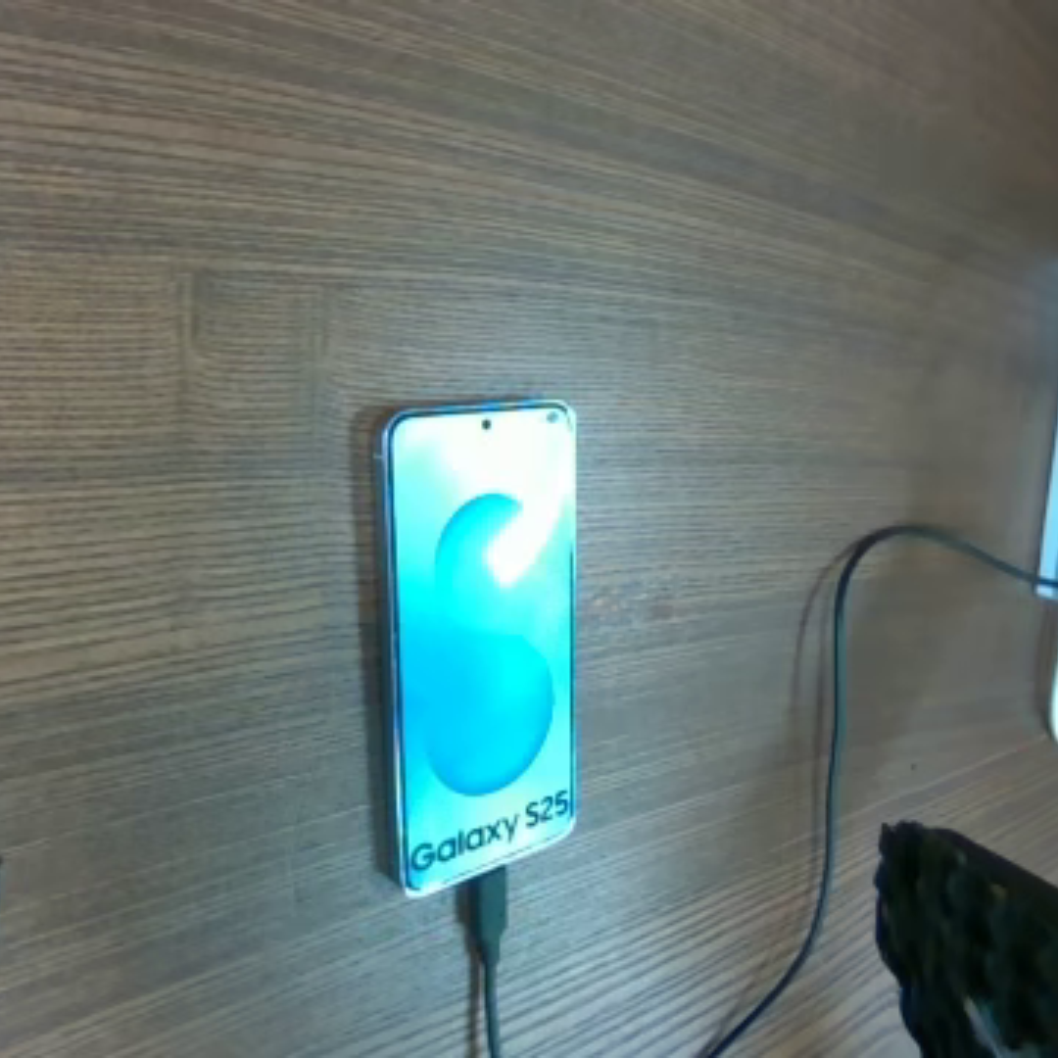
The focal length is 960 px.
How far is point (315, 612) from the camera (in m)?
0.26
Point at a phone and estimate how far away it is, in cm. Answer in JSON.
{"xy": [474, 459], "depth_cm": 27.6}
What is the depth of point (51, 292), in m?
0.21
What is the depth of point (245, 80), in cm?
23.1
